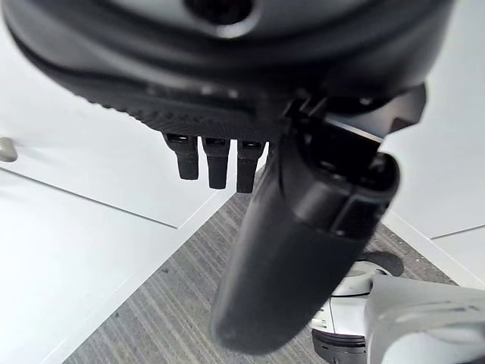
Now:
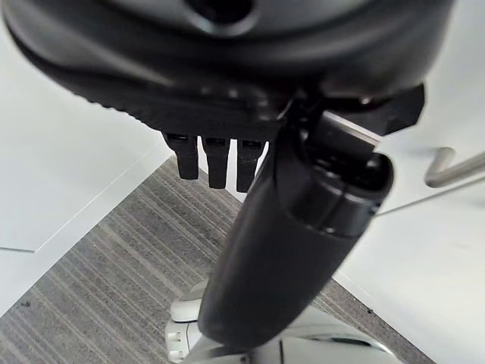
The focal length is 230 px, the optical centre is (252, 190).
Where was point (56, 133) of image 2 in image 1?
hidden
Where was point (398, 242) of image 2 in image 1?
out of view
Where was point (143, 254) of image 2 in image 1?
hidden
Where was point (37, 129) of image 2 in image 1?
hidden
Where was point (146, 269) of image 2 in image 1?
hidden
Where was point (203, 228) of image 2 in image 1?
hidden
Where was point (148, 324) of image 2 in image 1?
hidden
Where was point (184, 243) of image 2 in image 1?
hidden
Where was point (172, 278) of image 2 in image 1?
hidden
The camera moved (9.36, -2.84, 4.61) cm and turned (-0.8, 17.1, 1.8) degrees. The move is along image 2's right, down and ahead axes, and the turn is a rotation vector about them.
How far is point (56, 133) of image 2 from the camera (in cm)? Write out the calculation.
Same point in image 1: hidden, so can't triangulate
Depth by eye ≈ 40.3 cm
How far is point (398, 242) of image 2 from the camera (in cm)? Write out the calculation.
Same point in image 1: out of view, so can't triangulate
Depth by eye ≈ 29.6 cm
